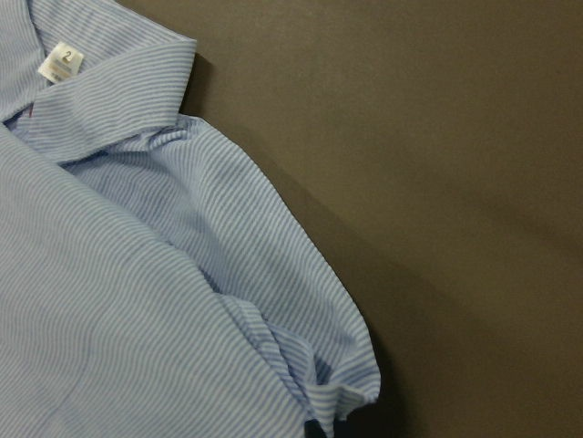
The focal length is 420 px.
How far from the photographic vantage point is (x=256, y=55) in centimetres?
21.7

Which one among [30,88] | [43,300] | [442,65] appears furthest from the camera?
[30,88]

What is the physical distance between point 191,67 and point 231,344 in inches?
5.55

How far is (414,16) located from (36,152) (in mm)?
211

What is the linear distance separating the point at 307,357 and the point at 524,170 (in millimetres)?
117

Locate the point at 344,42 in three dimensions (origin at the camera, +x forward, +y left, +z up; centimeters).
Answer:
(20.4, -2.5, 8.5)

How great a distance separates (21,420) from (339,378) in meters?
0.177

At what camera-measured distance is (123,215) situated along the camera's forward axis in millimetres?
210

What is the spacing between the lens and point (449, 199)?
0.179m

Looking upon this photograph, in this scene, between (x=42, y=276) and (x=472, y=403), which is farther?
(x=42, y=276)

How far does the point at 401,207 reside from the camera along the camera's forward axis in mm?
185

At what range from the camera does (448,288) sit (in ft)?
0.571

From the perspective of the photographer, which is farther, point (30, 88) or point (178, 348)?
point (30, 88)

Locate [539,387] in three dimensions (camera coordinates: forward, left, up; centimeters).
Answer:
(16.0, -9.4, -6.4)

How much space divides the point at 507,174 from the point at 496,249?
0.031 meters

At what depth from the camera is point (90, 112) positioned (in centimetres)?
23.3

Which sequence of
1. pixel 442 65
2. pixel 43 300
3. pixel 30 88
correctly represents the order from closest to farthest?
pixel 442 65 → pixel 43 300 → pixel 30 88

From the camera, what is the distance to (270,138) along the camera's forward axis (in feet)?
0.684

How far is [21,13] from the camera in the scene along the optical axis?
261 mm

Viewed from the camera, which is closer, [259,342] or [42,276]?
[259,342]

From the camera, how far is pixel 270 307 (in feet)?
0.627

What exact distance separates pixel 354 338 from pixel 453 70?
0.124 metres

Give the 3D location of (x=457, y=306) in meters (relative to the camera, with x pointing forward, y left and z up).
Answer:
(0.172, -0.067, -0.036)
